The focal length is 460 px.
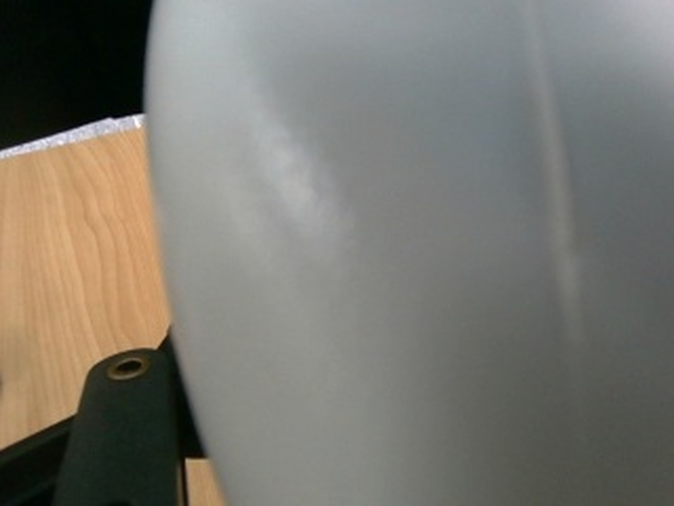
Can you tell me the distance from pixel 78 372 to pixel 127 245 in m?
0.120

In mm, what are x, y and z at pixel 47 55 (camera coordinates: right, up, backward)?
(-695, 473, -1102)

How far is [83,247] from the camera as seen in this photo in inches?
16.05

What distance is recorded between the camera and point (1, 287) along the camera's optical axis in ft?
1.245

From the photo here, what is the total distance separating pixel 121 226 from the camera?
425 mm

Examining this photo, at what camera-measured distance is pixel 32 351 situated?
34.5 cm

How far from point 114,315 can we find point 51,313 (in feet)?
0.165

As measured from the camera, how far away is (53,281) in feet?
1.262

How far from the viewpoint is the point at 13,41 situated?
1.051m

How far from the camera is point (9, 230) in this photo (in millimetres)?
418

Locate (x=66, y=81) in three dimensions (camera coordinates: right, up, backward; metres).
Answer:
(-0.682, 0.433, -1.157)

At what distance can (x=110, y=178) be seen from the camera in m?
0.465

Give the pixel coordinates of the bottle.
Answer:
[489, 254]
